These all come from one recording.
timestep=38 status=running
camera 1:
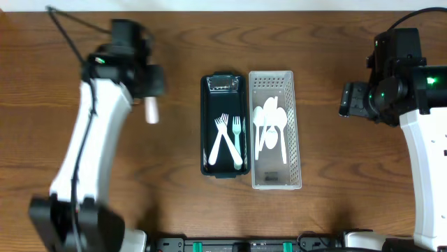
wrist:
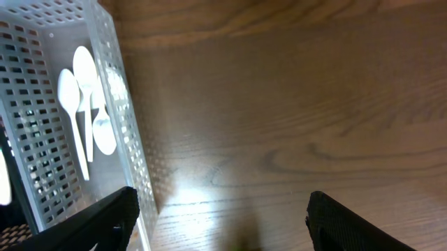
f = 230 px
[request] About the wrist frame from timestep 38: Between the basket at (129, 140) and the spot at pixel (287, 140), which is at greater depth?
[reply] The spot at pixel (287, 140) is more distant.
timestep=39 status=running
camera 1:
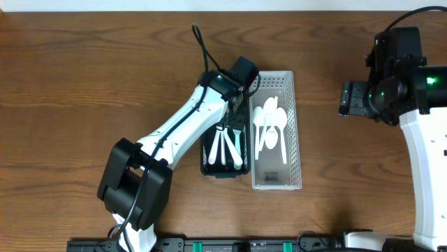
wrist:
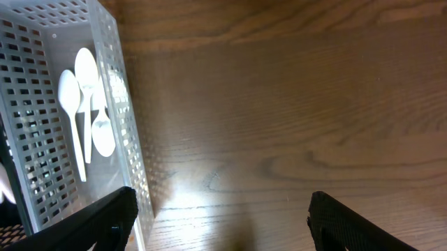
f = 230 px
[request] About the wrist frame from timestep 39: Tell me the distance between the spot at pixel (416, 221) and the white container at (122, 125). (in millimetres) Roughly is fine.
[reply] roughly 494 mm
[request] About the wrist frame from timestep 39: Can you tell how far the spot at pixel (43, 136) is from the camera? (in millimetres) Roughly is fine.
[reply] It's roughly 295 mm from the lens.
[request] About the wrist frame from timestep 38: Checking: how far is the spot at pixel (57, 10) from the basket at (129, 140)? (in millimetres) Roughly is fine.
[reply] That's roughly 184 mm.
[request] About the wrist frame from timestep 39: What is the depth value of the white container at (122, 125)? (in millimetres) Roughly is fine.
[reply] 281 mm.
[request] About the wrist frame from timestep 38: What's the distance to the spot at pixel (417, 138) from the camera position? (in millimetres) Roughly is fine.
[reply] Estimated at 361 mm.
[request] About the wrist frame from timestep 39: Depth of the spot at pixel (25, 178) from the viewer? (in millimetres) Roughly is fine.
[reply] Close to 262 mm.
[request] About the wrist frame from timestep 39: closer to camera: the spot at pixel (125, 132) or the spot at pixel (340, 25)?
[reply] The spot at pixel (125, 132) is the nearer one.
